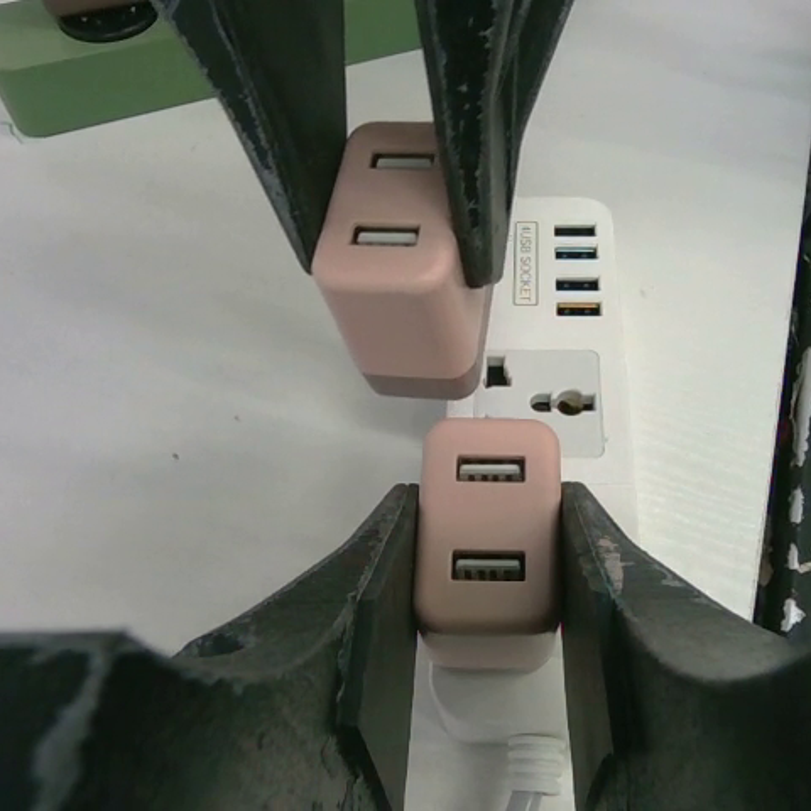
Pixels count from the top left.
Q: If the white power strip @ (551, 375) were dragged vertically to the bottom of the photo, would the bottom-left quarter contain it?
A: no
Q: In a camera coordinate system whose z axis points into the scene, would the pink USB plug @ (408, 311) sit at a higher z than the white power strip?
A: no
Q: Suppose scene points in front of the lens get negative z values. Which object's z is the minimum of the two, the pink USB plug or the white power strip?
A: the white power strip
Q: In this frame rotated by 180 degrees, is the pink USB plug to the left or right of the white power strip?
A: right
